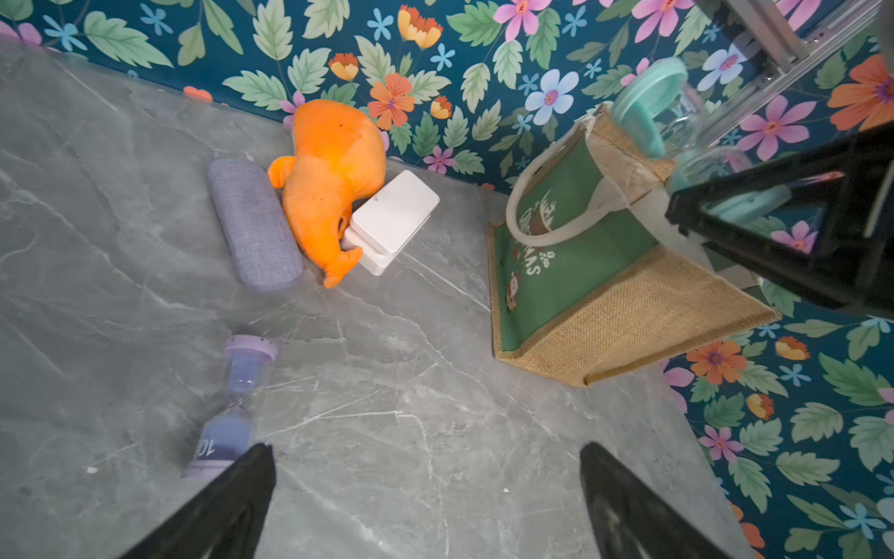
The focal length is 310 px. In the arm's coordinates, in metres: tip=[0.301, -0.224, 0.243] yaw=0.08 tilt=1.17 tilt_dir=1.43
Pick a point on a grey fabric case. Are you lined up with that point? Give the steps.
Grey fabric case: pixel (253, 227)
Where the gripper would land if it went straight down: (301, 506)
Error right in the image: about -0.106 m
Error up in the image: about 0.213 m
Image right, in the arm's axes = (cos(yaw), sin(yaw)) = (cos(0.08), sin(0.08)) = (0.997, 0.080)
Image up, in the arm's axes = (-sin(yaw), cos(yaw)) = (-0.080, 0.997)
Move = error right * image right + error up * image up = -0.106 * (0.997, 0.080) + 0.213 * (-0.080, 0.997) = (-0.123, 0.204) m
Goal = tip + move = (0.301, -0.224) + (-0.123, 0.204) = (0.178, -0.020) m
Distance to move = sqrt((-0.123)^2 + 0.204^2) = 0.238 m
Lined up (within 0.02 m)? 0.238 >= 0.02, so no
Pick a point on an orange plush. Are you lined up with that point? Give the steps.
Orange plush: pixel (334, 168)
Where the gripper would land if it went straight down: (301, 506)
Error right in the image: about -0.051 m, ignoring height (the point only appears right of the landing spot because of the viewpoint)
Error up in the image: about 0.296 m
Image right, in the arm's axes = (cos(yaw), sin(yaw)) = (cos(0.08), sin(0.08)) = (0.997, 0.080)
Image up, in the arm's axes = (-sin(yaw), cos(yaw)) = (-0.080, 0.997)
Move = error right * image right + error up * image up = -0.051 * (0.997, 0.080) + 0.296 * (-0.080, 0.997) = (-0.075, 0.291) m
Goal = tip + move = (0.301, -0.224) + (-0.075, 0.291) = (0.226, 0.067) m
Distance to move = sqrt((-0.075)^2 + 0.291^2) = 0.301 m
Lined up (within 0.02 m)? 0.301 >= 0.02, so no
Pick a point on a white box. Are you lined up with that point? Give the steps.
White box: pixel (394, 212)
Where the gripper would land if it went straight down: (301, 506)
Error right in the image: about 0.032 m
Error up in the image: about 0.285 m
Image right, in the arm's axes = (cos(yaw), sin(yaw)) = (cos(0.08), sin(0.08)) = (0.997, 0.080)
Image up, in the arm's axes = (-sin(yaw), cos(yaw)) = (-0.080, 0.997)
Move = error right * image right + error up * image up = 0.032 * (0.997, 0.080) + 0.285 * (-0.080, 0.997) = (0.009, 0.287) m
Goal = tip + move = (0.301, -0.224) + (0.009, 0.287) = (0.310, 0.063) m
Distance to move = sqrt(0.009^2 + 0.287^2) = 0.287 m
Lined up (within 0.02 m)? 0.287 >= 0.02, so no
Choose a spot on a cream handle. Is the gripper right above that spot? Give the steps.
Cream handle: pixel (581, 224)
Where the gripper would land if it went straight down: (301, 506)
Error right in the image: about 0.193 m
Error up in the image: about 0.223 m
Image right, in the arm's axes = (cos(yaw), sin(yaw)) = (cos(0.08), sin(0.08)) = (0.997, 0.080)
Image up, in the arm's axes = (-sin(yaw), cos(yaw)) = (-0.080, 0.997)
Move = error right * image right + error up * image up = 0.193 * (0.997, 0.080) + 0.223 * (-0.080, 0.997) = (0.175, 0.238) m
Goal = tip + move = (0.301, -0.224) + (0.175, 0.238) = (0.476, 0.014) m
Distance to move = sqrt(0.175^2 + 0.238^2) = 0.295 m
Lined up (within 0.02 m)? 0.295 >= 0.02, so no
